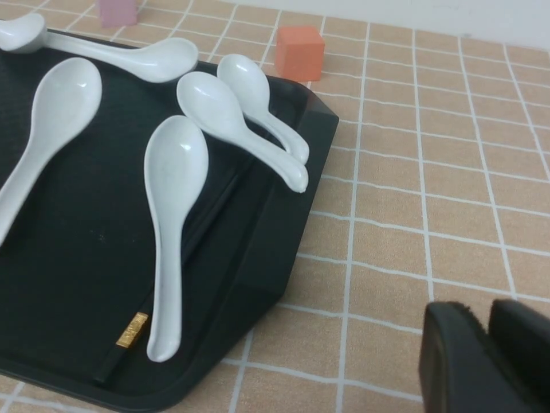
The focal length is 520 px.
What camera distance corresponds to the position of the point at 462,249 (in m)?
0.322

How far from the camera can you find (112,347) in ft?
0.832

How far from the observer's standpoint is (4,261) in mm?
287

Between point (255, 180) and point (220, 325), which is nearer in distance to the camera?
point (220, 325)

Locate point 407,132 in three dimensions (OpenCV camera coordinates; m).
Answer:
(0.104, -0.058, 0.411)

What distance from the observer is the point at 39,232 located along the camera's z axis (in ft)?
0.997

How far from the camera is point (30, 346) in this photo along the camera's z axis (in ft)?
0.823

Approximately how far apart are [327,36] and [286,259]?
1.074 feet

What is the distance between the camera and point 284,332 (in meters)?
0.271

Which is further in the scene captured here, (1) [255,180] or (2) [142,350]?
(1) [255,180]

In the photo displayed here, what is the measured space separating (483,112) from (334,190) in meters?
0.171

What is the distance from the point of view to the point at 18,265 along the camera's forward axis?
0.937ft

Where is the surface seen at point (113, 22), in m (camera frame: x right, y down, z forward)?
(-0.157, -0.179, 0.509)

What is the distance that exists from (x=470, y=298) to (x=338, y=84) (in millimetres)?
235

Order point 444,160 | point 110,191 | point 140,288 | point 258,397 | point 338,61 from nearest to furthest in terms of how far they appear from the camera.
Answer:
point 258,397, point 140,288, point 110,191, point 444,160, point 338,61

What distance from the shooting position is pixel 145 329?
0.262 metres

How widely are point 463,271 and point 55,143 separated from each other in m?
0.273
